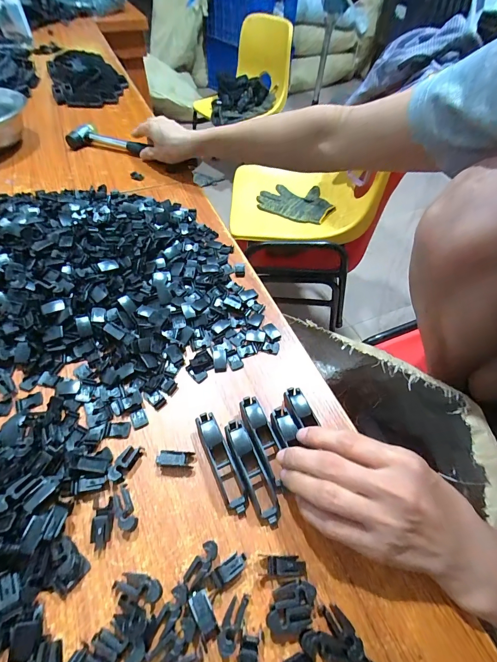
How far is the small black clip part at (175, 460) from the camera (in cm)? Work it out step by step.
Edge pixels: (156, 458), (193, 459)
Physical size ≈ 2.9 cm
Apparent size = √((193 - 156)² + (459 - 458)²) = 37 px
Focal length ≈ 310 px
Distance from the camera = focal length · physical size / apparent size = 310 · 2.9 / 37 = 24.3 cm
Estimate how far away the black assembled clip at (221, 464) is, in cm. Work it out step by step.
Edge pixels: (203, 414), (243, 515)
Physical size ≈ 8.3 cm
Apparent size = √((243 - 203)² + (515 - 414)²) = 109 px
Distance from the camera = focal length · physical size / apparent size = 310 · 8.3 / 109 = 23.6 cm
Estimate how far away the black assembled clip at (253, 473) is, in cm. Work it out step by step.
Edge pixels: (231, 422), (276, 526)
Physical size ≈ 8.5 cm
Apparent size = √((276 - 231)² + (526 - 422)²) = 113 px
Distance from the camera = focal length · physical size / apparent size = 310 · 8.5 / 113 = 23.3 cm
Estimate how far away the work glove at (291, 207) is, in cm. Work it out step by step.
Edge pixels: (256, 199), (334, 207)
Physical size ≈ 21.0 cm
Apparent size = √((334 - 256)² + (207 - 199)²) = 78 px
Distance from the camera = focal length · physical size / apparent size = 310 · 21.0 / 78 = 83.5 cm
